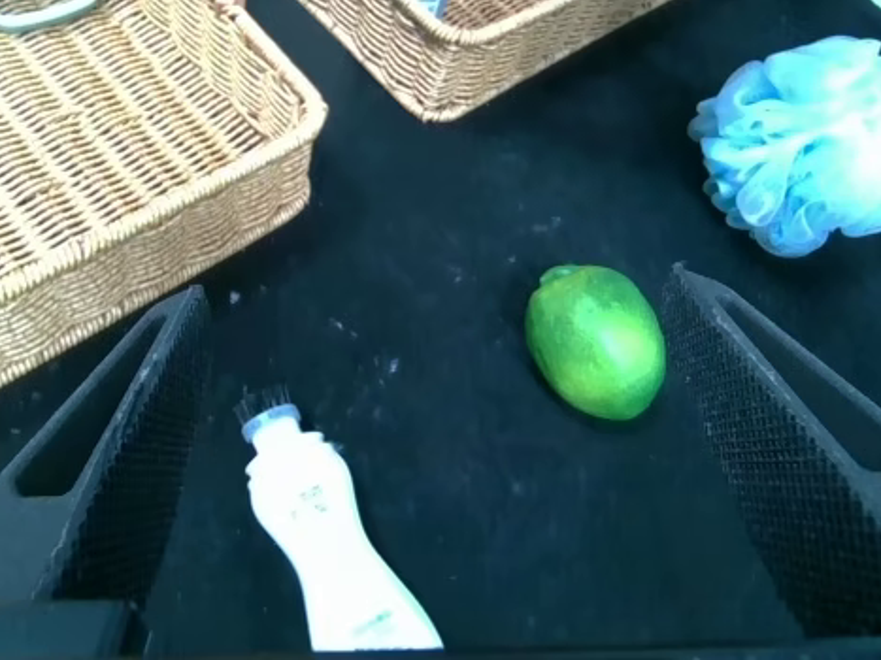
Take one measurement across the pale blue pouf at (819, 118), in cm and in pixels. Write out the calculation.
True size ≈ 12.1 cm
Edges: (798, 48), (857, 237)
Size in the image = √((857 − 798)² + (237 − 48)²) = 198 px
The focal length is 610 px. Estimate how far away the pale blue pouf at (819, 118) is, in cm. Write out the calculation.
Depth = focal length × true size ÷ size in the image = 610 × 12.1 ÷ 198 = 37.3 cm
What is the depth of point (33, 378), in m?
0.280
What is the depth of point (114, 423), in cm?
8.4
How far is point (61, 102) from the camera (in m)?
0.344
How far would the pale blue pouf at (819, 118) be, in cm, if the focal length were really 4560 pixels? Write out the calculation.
Depth = focal length × true size ÷ size in the image = 4560 × 12.1 ÷ 198 = 278.7 cm
